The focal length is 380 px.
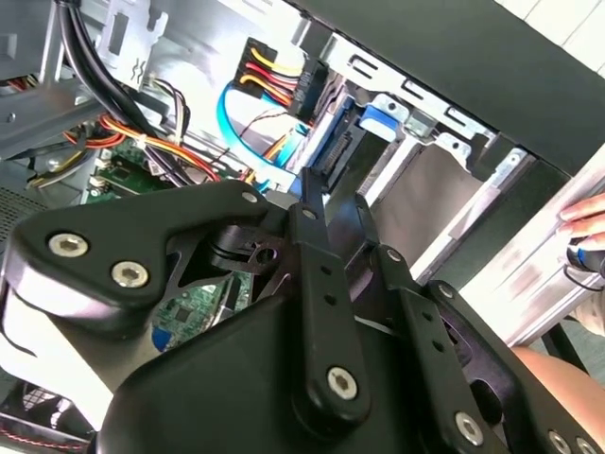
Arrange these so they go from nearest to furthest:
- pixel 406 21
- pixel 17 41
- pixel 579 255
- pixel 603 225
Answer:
1. pixel 406 21
2. pixel 17 41
3. pixel 603 225
4. pixel 579 255

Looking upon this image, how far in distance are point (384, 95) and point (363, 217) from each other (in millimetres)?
58

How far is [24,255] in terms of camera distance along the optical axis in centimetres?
6.3

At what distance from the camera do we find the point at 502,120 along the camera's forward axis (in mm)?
151

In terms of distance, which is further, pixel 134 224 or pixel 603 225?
pixel 603 225

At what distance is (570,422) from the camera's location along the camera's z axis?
0.09 meters

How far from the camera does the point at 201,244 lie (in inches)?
4.08

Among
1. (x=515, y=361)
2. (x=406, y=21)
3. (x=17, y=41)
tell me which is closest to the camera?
(x=515, y=361)

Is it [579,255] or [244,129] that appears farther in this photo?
[579,255]

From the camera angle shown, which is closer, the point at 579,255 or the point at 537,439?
the point at 537,439

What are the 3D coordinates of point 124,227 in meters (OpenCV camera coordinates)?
(-0.037, 0.001, 0.077)

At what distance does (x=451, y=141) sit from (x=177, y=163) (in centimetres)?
19.2

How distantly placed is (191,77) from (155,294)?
289mm

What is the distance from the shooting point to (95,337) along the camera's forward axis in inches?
2.64

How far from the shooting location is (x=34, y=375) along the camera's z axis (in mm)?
74

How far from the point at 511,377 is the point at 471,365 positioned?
0.01 metres

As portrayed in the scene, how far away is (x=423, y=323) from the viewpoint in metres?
0.09

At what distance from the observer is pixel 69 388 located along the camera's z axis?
0.07 metres

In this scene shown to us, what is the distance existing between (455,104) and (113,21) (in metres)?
0.22

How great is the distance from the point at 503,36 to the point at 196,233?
131 millimetres

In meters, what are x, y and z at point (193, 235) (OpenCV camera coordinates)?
(-0.026, 0.003, 0.091)

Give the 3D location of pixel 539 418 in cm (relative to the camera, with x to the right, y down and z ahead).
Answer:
(5.3, 4.3, 8.2)

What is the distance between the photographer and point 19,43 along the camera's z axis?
24.5cm
